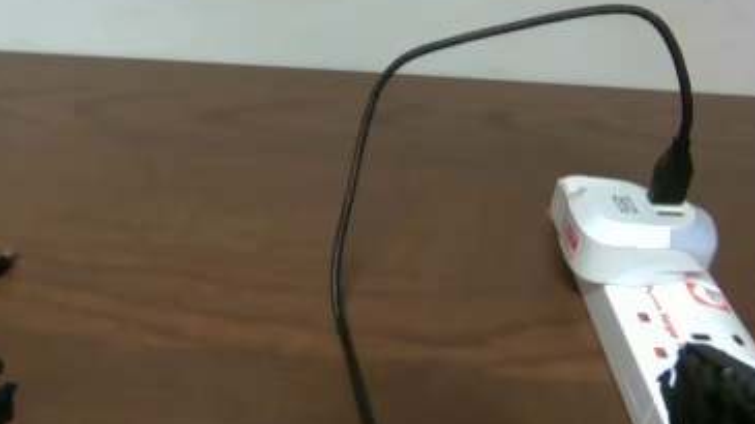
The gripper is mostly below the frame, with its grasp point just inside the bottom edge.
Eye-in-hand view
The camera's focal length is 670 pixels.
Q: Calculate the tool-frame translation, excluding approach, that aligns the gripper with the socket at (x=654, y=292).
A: right by 165mm, down by 117mm
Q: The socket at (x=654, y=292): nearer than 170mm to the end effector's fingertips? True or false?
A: false
